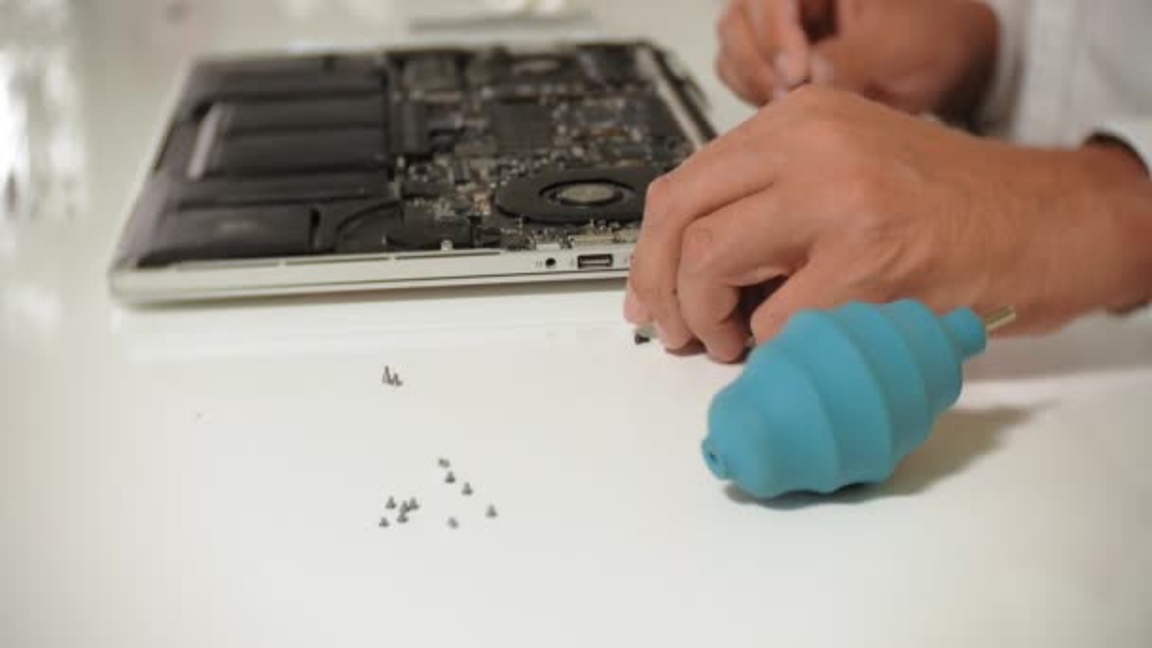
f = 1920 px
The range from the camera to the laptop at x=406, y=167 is 89.7 cm.
